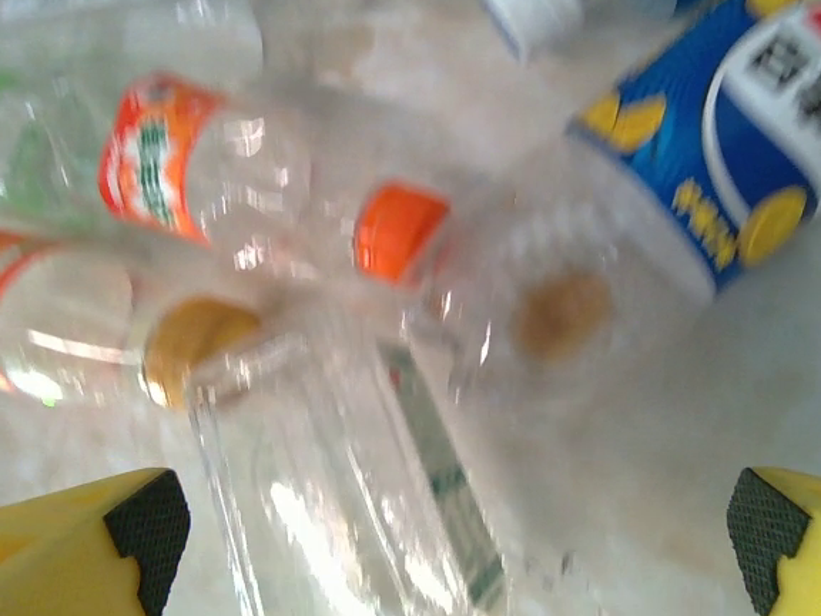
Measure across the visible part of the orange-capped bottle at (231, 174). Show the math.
Real size ≈ 5.2 cm
Endpoints: (219, 253), (244, 94)
Size in pixels = sqrt((244 - 219)^2 + (253 - 94)^2) = 161 px
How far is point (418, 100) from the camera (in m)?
0.212
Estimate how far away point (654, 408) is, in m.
0.164
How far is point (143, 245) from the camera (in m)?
0.243
